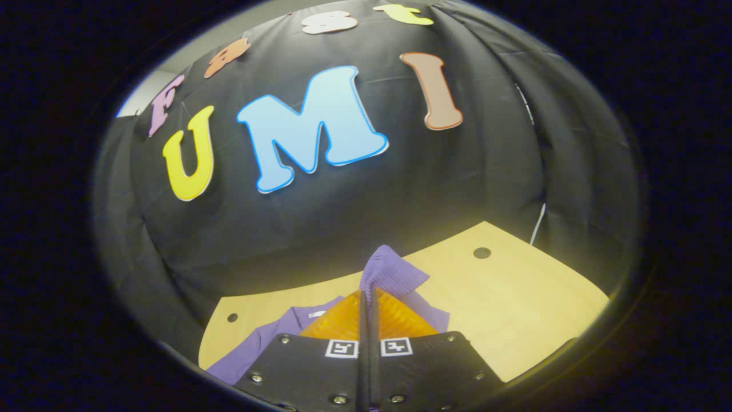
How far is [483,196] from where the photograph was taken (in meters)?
0.531

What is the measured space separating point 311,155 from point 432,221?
38.8 cm

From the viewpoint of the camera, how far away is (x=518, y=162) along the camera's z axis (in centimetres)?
42.8

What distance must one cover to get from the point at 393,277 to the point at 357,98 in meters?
0.422

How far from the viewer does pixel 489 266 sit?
1.209 feet

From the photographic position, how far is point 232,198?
402 mm

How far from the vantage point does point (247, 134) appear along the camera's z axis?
35.8 cm

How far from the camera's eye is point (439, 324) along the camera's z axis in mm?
270

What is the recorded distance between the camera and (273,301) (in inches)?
18.02

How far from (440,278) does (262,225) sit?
0.487 m

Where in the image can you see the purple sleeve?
(392,275)

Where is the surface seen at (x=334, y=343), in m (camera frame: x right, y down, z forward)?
(-0.015, 0.067, 0.061)

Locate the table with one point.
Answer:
(514, 309)

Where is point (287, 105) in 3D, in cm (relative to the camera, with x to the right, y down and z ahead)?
(-19.4, -29.3, 34.6)

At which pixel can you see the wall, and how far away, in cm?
(457,188), 50.0 cm

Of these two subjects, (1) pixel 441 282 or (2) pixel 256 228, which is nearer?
(1) pixel 441 282

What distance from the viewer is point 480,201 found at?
1.757 feet

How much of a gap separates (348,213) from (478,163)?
17.21 inches

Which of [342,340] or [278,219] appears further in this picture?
[278,219]

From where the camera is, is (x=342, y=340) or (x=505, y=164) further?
(x=505, y=164)
